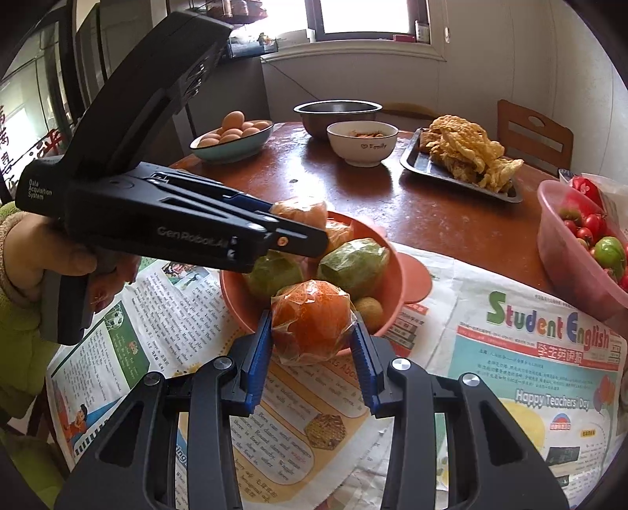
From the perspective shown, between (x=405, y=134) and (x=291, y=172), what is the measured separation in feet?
1.070

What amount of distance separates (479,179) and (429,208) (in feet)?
0.418

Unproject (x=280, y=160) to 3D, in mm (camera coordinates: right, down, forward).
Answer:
(-55, -178, 409)

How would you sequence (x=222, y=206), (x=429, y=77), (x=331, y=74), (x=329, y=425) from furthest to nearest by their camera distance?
(x=331, y=74) → (x=429, y=77) → (x=329, y=425) → (x=222, y=206)

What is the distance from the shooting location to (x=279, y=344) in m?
0.098

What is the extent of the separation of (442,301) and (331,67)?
3.933 ft

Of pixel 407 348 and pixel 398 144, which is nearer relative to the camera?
pixel 407 348

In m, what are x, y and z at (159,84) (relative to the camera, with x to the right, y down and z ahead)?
(-0.058, -0.067, 0.060)

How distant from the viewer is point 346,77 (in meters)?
0.908

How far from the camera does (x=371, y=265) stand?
156 mm

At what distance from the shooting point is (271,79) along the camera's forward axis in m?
0.994

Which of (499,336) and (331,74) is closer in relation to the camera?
(499,336)

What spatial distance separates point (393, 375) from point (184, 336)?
0.169m

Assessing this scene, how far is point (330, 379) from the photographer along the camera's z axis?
143 millimetres

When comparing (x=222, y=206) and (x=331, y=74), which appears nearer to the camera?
(x=222, y=206)

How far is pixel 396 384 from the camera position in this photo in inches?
2.76

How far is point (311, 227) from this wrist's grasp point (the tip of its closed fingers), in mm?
57

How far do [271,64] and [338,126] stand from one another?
39.22 inches

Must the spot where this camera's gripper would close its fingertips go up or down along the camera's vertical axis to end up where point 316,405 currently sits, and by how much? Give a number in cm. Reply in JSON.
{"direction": "down", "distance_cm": 5.6}

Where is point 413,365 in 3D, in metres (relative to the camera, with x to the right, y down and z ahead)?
(0.037, 0.038, 0.074)

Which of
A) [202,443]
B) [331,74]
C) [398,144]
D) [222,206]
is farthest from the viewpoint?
[331,74]

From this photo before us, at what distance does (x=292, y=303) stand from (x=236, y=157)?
1.356ft

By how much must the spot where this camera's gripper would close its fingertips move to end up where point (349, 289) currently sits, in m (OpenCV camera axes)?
(0.024, -0.017, 0.023)

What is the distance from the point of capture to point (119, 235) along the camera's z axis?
62mm

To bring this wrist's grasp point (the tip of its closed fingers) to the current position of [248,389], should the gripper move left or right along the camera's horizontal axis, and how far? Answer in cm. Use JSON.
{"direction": "left", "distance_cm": 2.2}

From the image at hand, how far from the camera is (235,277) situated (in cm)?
19.2

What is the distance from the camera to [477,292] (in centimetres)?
17.1
